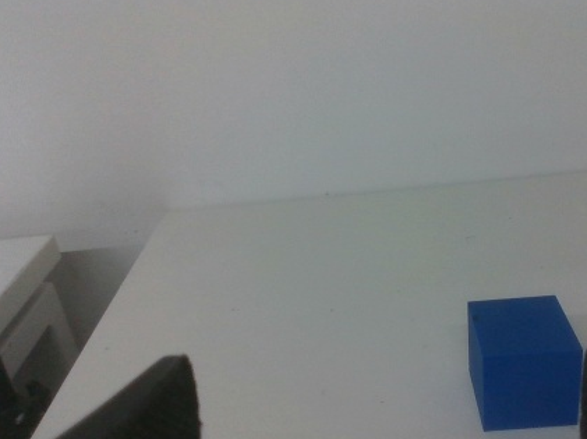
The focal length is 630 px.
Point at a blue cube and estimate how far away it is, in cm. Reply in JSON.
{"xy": [524, 350], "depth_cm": 32.7}
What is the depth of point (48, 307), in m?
0.62
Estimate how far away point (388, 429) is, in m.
0.36
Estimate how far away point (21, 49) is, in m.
0.58
